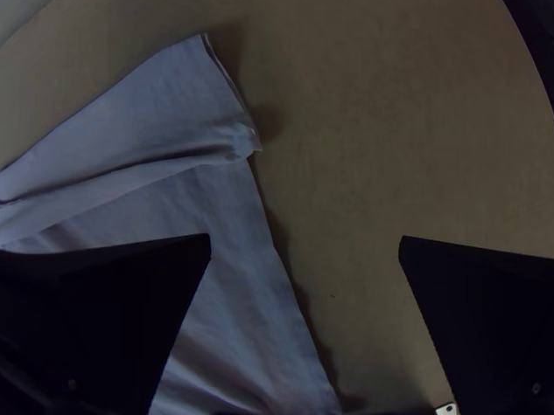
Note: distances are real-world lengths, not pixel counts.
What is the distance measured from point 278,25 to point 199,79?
8.7 cm

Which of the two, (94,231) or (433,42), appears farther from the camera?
(94,231)

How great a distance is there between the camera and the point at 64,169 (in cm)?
26.8

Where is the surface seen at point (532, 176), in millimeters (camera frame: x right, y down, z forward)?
(250, -22, 217)

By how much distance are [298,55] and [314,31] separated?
30 mm

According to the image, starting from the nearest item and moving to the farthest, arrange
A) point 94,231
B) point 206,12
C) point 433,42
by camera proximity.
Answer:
point 433,42, point 206,12, point 94,231

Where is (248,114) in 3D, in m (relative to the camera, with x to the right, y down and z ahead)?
(-0.025, -0.077, 0.244)

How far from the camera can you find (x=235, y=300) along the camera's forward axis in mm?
255

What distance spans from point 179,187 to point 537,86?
1.231 ft

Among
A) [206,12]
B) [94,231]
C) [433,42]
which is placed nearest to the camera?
[433,42]

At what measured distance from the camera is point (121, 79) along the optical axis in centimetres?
25.9

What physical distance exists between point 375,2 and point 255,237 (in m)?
0.245

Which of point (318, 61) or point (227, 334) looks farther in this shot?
point (227, 334)

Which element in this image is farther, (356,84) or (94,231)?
(94,231)

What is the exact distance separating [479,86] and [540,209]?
0.142 m

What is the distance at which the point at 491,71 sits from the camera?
0.707ft

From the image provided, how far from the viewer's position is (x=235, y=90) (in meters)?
0.244

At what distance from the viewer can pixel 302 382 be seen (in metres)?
0.252

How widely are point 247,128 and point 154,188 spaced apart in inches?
3.98

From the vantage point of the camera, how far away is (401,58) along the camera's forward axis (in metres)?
0.227

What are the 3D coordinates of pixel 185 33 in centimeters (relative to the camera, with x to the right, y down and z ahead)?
(-9.4, -16.6, 24.9)

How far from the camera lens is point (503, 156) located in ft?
0.724

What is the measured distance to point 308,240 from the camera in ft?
0.810
